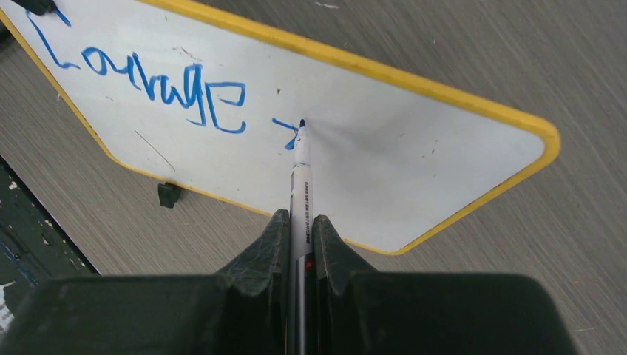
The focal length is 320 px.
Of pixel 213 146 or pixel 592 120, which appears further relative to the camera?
pixel 592 120

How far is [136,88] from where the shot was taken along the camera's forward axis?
20.4 cm

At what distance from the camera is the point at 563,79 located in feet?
1.03

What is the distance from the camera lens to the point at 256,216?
34.2cm

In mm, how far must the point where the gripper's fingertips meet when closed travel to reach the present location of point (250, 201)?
160

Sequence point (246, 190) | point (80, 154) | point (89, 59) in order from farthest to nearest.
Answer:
1. point (80, 154)
2. point (246, 190)
3. point (89, 59)

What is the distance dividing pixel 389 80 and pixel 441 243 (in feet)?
0.81

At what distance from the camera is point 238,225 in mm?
344

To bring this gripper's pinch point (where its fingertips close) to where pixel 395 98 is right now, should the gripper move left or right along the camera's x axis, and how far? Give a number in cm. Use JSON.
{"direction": "right", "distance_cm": 4.3}

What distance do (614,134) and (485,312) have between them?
409 mm

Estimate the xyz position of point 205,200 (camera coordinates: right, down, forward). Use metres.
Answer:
(-0.111, 0.021, 0.343)

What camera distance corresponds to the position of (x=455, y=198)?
20.2 centimetres

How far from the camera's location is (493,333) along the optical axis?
31 mm

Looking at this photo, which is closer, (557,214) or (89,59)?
(89,59)

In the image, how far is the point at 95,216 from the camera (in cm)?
35.0

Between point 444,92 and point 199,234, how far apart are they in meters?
0.29

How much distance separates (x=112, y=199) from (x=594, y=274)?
52.1 cm

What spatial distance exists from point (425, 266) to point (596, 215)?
18.2cm

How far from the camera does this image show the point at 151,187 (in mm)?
344

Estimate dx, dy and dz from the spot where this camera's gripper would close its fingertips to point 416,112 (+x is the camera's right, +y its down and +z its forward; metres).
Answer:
(0.054, -0.051, 0.003)

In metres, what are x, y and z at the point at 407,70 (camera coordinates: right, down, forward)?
(0.099, -0.111, 0.320)

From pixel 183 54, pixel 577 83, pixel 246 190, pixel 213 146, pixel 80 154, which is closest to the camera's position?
pixel 183 54

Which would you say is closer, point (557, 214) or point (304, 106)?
point (304, 106)

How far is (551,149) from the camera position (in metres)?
0.15

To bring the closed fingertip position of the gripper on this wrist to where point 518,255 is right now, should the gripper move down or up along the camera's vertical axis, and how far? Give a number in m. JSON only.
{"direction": "down", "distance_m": 0.060}

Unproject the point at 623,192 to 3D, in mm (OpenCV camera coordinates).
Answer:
(320, 11, 323)
